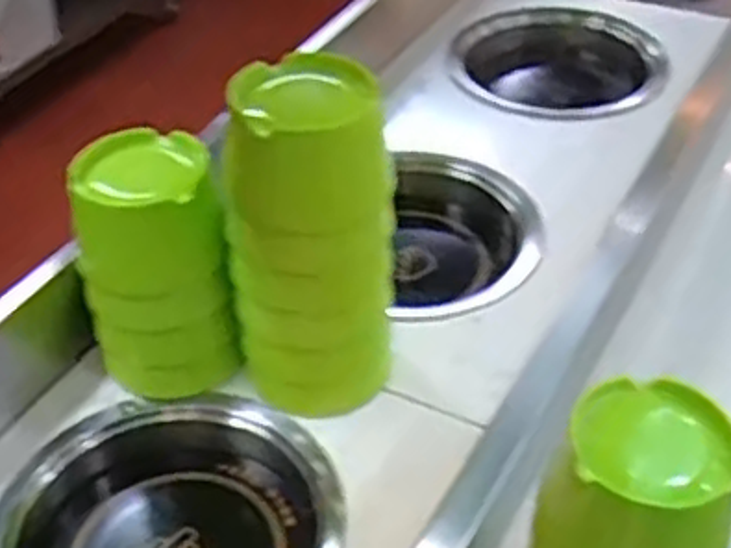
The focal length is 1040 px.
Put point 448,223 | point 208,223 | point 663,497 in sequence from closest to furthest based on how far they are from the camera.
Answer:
1. point 663,497
2. point 208,223
3. point 448,223

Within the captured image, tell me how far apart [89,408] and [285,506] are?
0.165m

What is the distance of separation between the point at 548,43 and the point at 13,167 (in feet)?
3.954

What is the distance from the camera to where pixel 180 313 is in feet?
2.358

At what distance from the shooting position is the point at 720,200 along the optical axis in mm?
1209

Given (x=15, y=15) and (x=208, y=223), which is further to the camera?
(x=15, y=15)

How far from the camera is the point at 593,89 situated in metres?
1.183

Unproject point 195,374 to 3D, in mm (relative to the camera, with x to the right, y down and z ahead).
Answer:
(-126, 75, 768)

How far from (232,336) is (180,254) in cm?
8.6

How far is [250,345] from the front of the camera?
73.6 cm

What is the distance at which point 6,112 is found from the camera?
2357 millimetres

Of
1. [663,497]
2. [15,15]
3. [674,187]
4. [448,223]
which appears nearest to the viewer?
[663,497]

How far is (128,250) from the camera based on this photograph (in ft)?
2.268

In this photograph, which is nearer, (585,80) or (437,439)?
(437,439)

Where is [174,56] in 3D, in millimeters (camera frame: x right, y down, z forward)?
(-406, -463, 2212)

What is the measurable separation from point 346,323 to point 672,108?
0.572m

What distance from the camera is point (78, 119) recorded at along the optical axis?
6.860 feet

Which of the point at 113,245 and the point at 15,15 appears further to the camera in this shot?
the point at 15,15

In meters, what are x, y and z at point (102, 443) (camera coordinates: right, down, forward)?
(-0.172, 0.111, 0.677)

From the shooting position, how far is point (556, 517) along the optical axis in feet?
1.997

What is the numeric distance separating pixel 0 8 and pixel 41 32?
0.165m

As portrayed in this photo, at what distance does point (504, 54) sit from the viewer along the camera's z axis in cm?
123.7

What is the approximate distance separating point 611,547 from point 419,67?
63.8cm
